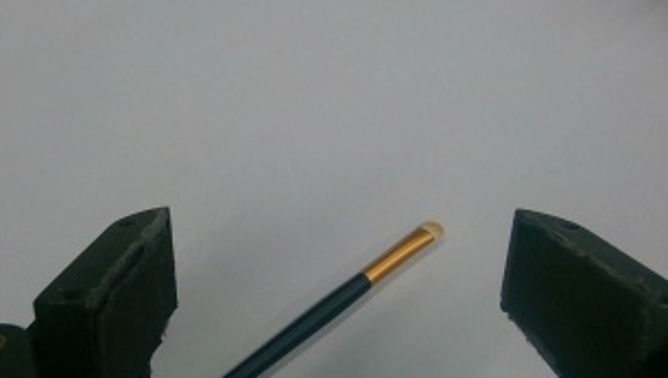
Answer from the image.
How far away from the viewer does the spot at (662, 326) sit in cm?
6.8
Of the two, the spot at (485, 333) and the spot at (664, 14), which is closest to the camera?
spot at (485, 333)
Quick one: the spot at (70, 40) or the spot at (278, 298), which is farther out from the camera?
spot at (70, 40)
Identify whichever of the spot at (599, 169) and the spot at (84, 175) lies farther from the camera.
spot at (599, 169)
